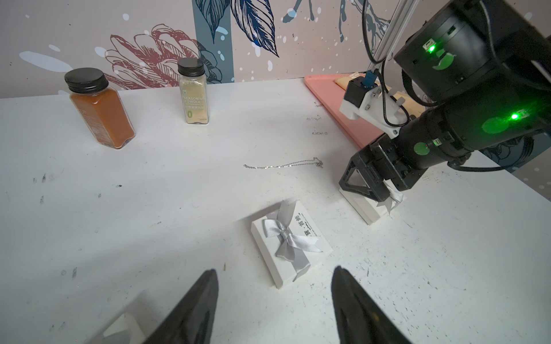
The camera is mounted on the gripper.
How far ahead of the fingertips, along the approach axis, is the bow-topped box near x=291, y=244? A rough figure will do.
Approximately 10cm.
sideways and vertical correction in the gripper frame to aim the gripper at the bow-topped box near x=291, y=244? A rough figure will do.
Move 2cm to the right and 8cm down.
